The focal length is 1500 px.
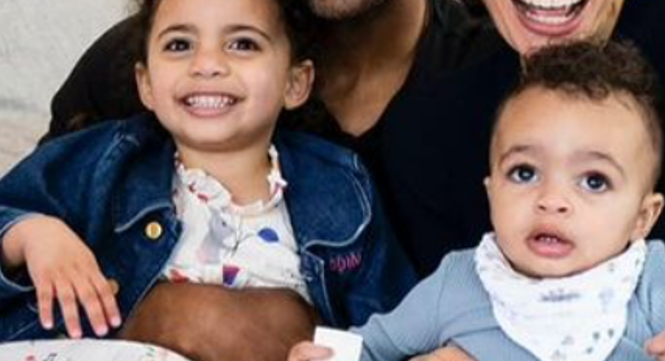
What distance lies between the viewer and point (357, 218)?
5.12 feet

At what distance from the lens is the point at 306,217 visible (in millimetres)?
1564

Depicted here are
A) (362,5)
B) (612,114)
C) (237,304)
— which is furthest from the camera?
(362,5)

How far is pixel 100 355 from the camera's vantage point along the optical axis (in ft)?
4.83

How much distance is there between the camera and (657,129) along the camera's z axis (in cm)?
132

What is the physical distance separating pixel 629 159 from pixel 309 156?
44 centimetres

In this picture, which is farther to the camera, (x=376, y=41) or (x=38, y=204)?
(x=376, y=41)

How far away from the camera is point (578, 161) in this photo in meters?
1.28

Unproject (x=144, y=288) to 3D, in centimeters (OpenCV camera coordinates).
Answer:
(-19, 11, 153)

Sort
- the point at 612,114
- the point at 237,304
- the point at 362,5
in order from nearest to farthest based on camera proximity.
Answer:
the point at 612,114 → the point at 237,304 → the point at 362,5

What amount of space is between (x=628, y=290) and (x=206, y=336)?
44cm

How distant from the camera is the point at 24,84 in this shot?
2.38 metres

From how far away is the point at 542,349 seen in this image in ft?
4.15

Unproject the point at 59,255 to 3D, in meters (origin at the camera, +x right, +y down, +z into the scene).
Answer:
(-0.26, 0.07, 1.47)

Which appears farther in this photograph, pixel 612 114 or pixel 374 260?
pixel 374 260

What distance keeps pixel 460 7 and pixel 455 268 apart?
2.16ft

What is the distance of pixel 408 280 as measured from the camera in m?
1.57

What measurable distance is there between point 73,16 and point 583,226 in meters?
1.40

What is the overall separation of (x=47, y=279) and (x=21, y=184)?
16 centimetres

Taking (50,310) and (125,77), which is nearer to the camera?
(50,310)

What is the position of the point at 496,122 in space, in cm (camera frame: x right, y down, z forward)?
(15, -5, 137)

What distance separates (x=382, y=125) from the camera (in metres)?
1.73

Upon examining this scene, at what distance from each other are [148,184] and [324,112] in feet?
0.83
